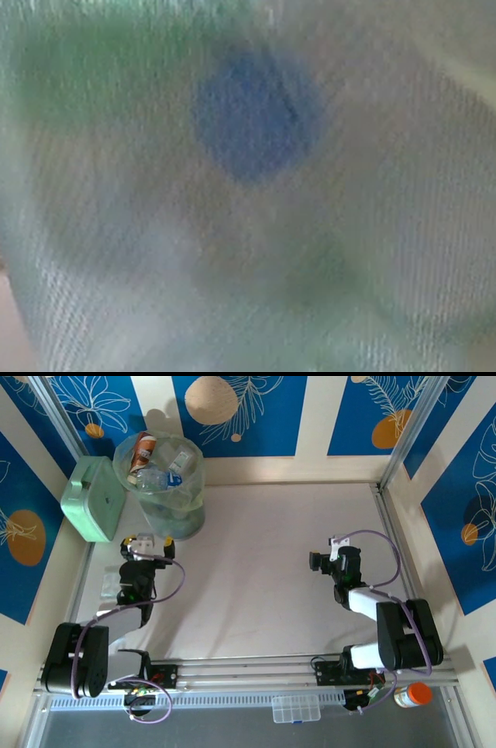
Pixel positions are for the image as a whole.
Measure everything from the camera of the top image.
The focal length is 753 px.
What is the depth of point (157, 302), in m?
0.237
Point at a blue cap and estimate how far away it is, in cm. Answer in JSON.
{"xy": [253, 117], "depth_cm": 19.6}
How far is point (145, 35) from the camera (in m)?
0.186
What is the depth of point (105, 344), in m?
0.253
